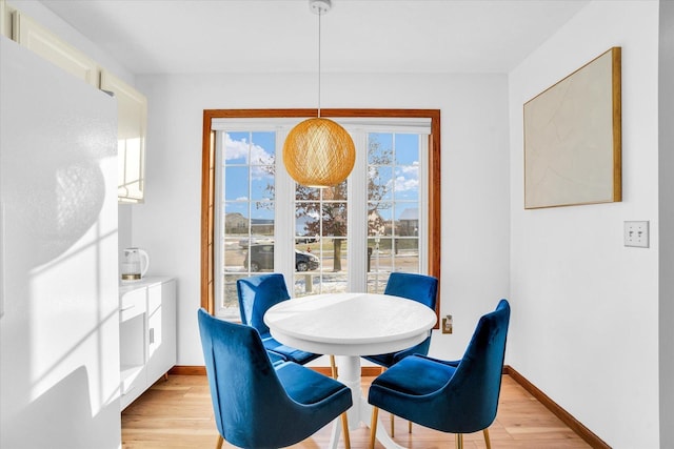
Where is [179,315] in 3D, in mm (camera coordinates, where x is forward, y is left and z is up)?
(2936, 1231, -717)

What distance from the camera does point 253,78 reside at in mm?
2930

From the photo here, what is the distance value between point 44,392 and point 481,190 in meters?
2.80

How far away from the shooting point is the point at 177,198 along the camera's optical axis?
292 centimetres

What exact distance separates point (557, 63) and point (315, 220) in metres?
1.95

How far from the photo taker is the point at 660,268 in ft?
5.22

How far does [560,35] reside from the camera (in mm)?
2293

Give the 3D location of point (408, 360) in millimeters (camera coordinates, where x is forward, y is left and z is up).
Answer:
(1909, -362, -691)

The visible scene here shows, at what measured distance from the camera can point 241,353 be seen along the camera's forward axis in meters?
1.30

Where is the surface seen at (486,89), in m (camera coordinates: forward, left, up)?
(2.93, -1.16, 1.05)

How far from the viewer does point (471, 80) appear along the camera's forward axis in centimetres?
292

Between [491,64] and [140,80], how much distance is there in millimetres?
2684

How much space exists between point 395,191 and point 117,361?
88.7 inches

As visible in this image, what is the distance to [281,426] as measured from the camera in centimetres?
136

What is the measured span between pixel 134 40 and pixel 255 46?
0.77 meters

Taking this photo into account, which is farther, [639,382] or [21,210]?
[639,382]

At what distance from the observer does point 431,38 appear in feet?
7.86

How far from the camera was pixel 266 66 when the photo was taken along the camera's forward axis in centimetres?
281

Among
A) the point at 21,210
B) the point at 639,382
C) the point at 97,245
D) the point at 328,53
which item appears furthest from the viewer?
the point at 328,53

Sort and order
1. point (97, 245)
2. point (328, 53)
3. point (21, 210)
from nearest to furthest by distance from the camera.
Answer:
point (21, 210) < point (97, 245) < point (328, 53)

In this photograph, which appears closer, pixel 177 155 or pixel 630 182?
pixel 630 182

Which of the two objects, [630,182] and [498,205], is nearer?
[630,182]

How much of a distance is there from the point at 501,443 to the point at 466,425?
818 millimetres
